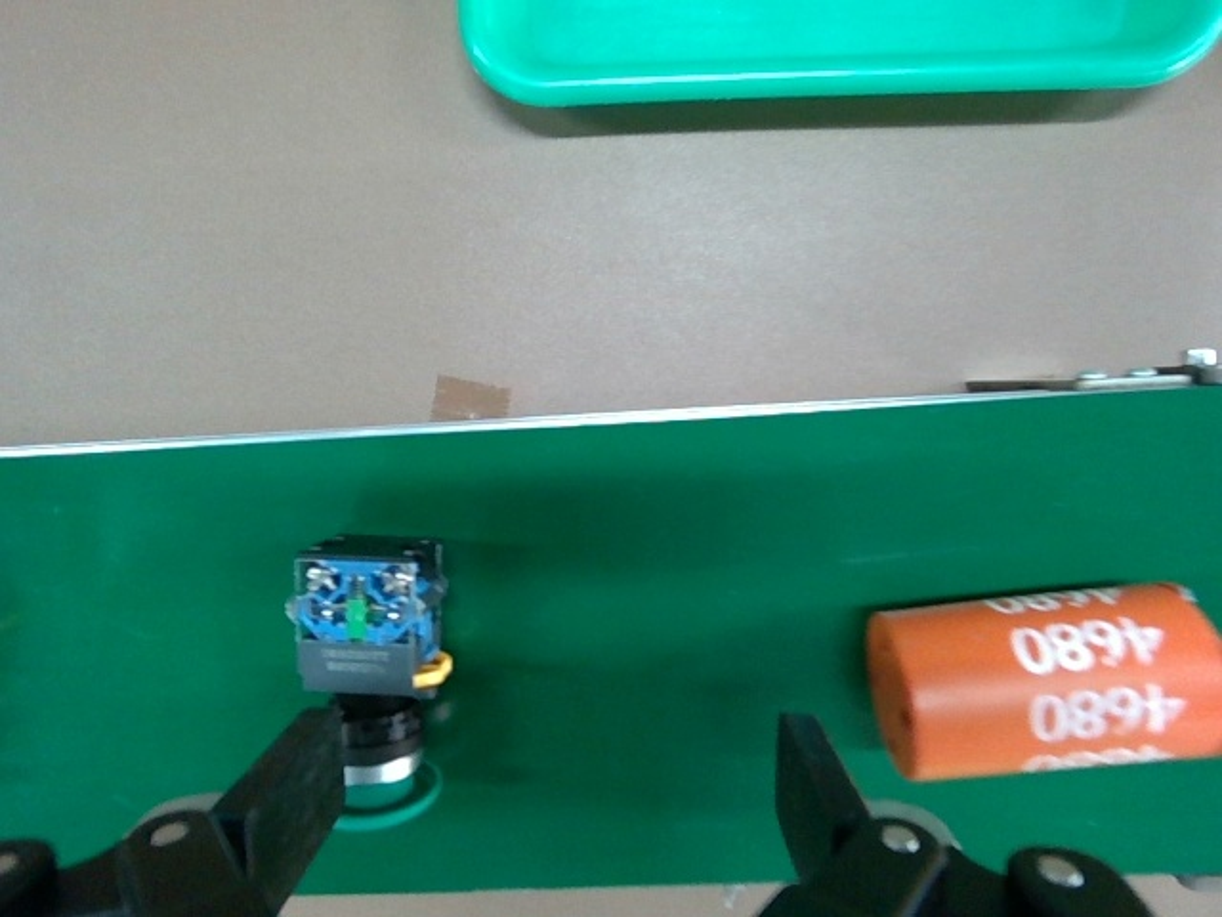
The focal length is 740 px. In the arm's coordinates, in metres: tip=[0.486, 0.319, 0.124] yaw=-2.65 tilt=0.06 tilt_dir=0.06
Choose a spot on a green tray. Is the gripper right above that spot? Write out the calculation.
Green tray: pixel (669, 583)
Spot straight below the gripper: (589, 642)
Gap right in the image ≈ 0.024 m
Gap up in the image ≈ 0.019 m
Image right, in the arm's axes = (cos(yaw), sin(yaw)) = (cos(-2.65), sin(-2.65)) = (-0.882, -0.472)
Image up, in the arm's axes = (-sin(yaw), cos(yaw)) = (0.472, -0.882)
Move = gap right × image right + gap up × image up = 0.024 × (-0.882, -0.472) + 0.019 × (0.472, -0.882) = (-0.012, -0.028) m
Goal = tip + move = (0.486, 0.319) + (-0.012, -0.028) = (0.474, 0.291) m
Length of the move = √((-0.012)² + (-0.028)²) = 0.030 m
Lined up (within 0.02 m)? 0.030 ≥ 0.02, so no
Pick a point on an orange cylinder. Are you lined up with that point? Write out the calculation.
Orange cylinder: pixel (1075, 677)
Spot straight below the gripper: (589, 642)
Gap right in the image ≈ 0.128 m
Gap up in the image ≈ 0.000 m
Image right, in the arm's axes = (cos(yaw), sin(yaw)) = (cos(-2.65), sin(-2.65)) = (-0.882, -0.472)
Image up, in the arm's axes = (-sin(yaw), cos(yaw)) = (0.472, -0.882)
Move = gap right × image right + gap up × image up = 0.128 × (-0.882, -0.472) + 0.000 × (0.472, -0.882) = (-0.113, -0.060) m
Goal = tip + move = (0.486, 0.319) + (-0.113, -0.060) = (0.373, 0.259) m
Length of the move = √((-0.113)² + (-0.060)²) = 0.128 m
Lined up (within 0.02 m)? 0.128 ≥ 0.02, so no
